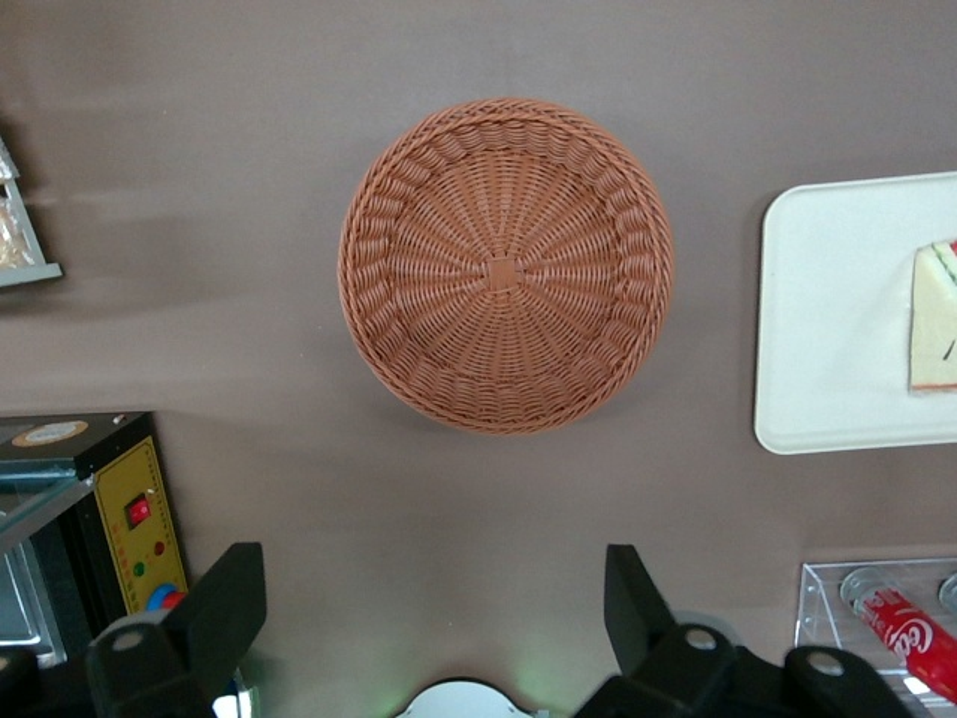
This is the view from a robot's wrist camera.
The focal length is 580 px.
(1) if the hand moves 100 cm straight ahead, does it still fall short of the round reddish-brown wicker basket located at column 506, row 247
Reply YES or NO.
Solution: NO.
(2) Does the round reddish-brown wicker basket lie on the left-hand or right-hand side of the gripper? Answer in a sentence.
Solution: Measured against the claw, the round reddish-brown wicker basket lies right.
(3) up or down, end-effector frame, gripper line to the round reddish-brown wicker basket, how far
Answer in a sentence.
Solution: In the tool frame, the up-or-down offset from the tool line to the round reddish-brown wicker basket is 9.9 cm up.
